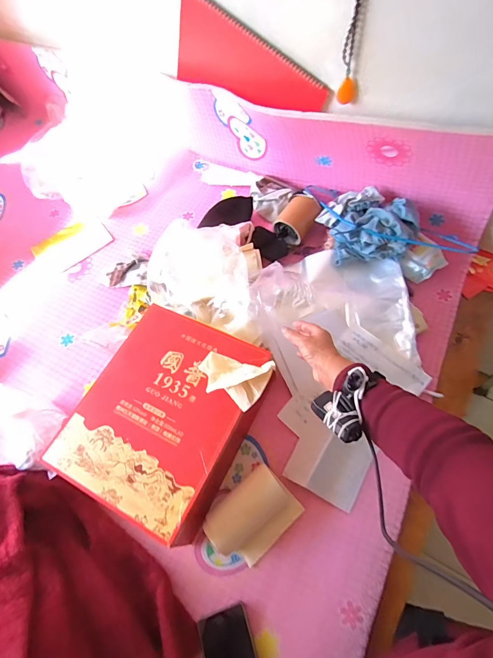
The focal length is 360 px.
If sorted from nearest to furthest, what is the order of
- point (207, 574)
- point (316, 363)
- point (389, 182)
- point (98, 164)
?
point (316, 363), point (207, 574), point (389, 182), point (98, 164)

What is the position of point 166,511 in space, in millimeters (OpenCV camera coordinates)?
(-123, 284, 564)

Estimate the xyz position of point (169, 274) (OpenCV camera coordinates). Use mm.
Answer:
(-160, -113, 750)

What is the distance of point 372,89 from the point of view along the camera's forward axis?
0.736 metres

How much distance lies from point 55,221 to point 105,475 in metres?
0.824

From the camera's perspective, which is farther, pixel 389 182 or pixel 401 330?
pixel 389 182

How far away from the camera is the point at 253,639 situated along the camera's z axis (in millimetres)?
571

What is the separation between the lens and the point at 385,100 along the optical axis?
2.461 ft

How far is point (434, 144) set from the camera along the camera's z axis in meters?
0.680

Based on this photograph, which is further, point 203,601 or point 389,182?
point 389,182

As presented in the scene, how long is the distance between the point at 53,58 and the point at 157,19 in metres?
0.394

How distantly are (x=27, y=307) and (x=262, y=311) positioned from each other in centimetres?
65.0

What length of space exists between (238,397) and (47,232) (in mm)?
833

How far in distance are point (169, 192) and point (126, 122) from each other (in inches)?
14.73

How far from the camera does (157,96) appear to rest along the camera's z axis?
115.9cm

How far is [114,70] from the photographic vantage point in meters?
1.144

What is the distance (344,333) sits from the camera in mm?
757

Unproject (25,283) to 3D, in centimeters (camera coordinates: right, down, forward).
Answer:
(-59.8, -12.3, 98.8)

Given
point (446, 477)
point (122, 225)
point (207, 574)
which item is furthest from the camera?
point (122, 225)

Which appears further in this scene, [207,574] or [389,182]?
[389,182]

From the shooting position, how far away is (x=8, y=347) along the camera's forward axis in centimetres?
89.0

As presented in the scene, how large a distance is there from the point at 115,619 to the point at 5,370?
590mm

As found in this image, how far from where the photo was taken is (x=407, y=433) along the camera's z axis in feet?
1.353
